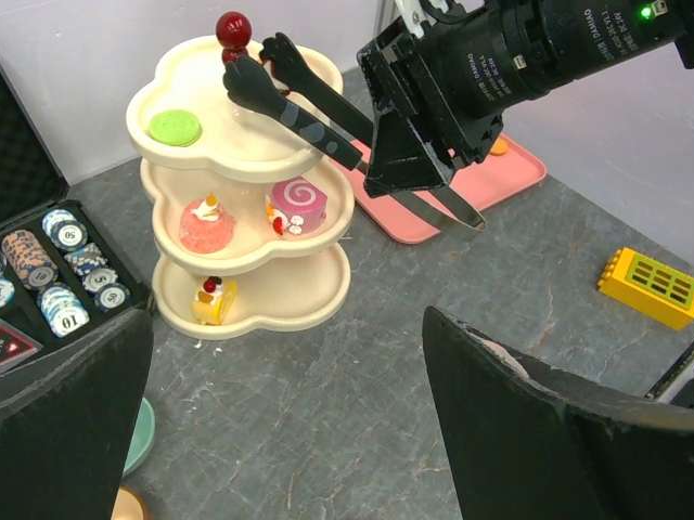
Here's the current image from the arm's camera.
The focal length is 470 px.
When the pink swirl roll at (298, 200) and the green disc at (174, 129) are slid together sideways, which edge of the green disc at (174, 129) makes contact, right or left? Right.
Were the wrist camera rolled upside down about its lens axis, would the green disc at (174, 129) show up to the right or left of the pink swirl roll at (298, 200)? Right.
